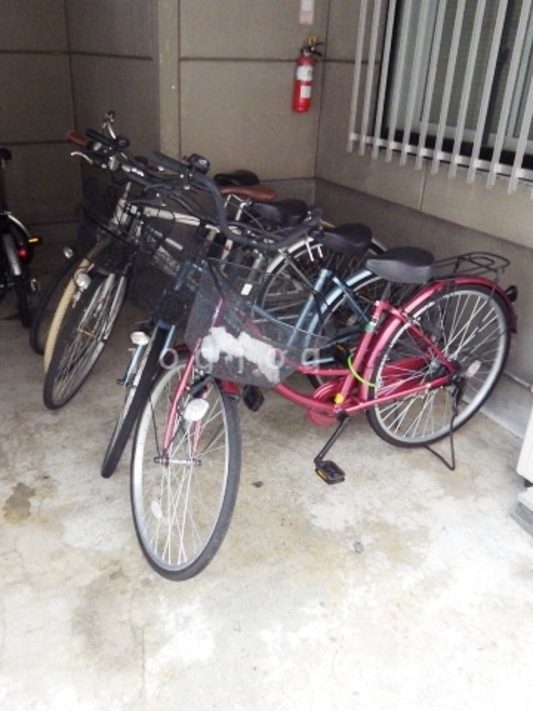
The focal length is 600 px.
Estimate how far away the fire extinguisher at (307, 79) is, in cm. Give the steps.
Endpoints: (314, 37), (296, 112)
Physical size ≈ 42.4 cm
Size in pixels = √((314 - 296)² + (112 - 37)²) = 77 px
Depth = focal length × physical size / size in pixels = 600 × 42.4 / 77 = 330.4 cm
